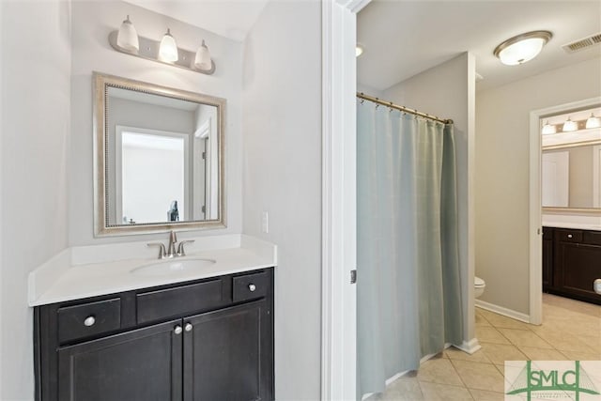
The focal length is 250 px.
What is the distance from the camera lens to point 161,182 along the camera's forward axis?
5.52ft

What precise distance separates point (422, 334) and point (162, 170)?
2190mm

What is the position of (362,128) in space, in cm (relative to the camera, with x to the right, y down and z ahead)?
(38, -44, 155)

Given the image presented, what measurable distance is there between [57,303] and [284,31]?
1.61m

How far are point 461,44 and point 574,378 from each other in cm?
257

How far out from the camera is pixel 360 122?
60.4 inches

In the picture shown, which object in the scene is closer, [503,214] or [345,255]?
[345,255]

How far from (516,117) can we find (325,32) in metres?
2.67

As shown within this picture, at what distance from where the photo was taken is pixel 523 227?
2557 millimetres

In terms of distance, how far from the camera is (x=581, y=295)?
2926 mm

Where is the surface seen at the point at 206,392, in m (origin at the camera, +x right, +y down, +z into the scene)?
(-0.47, 0.96, 1.27)

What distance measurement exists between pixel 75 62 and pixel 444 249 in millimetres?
2854

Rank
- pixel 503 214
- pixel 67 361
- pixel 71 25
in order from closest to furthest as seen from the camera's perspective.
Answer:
pixel 67 361 → pixel 71 25 → pixel 503 214

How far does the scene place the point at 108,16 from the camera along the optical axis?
4.94 ft

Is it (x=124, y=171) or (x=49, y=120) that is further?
(x=124, y=171)

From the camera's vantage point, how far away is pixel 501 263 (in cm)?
271

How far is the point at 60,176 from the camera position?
1.25m

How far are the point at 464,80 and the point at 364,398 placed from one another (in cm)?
254

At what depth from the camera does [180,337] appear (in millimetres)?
1221

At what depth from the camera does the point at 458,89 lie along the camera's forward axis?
7.25ft

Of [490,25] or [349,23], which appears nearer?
[349,23]

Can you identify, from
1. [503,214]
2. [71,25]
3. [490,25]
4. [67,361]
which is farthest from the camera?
[503,214]

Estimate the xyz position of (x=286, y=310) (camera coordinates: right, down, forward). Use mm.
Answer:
(-72, 585, 1352)
